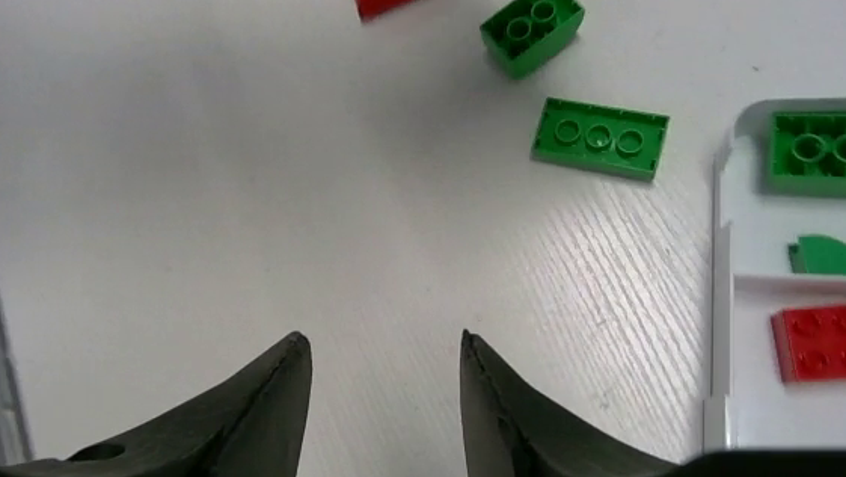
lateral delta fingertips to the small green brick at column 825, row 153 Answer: Right 19.5 centimetres
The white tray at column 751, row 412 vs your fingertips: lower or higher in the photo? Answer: Lower
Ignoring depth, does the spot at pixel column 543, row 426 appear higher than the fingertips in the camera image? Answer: No
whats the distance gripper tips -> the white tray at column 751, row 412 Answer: 20.7 centimetres
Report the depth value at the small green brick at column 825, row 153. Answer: 26.5 centimetres
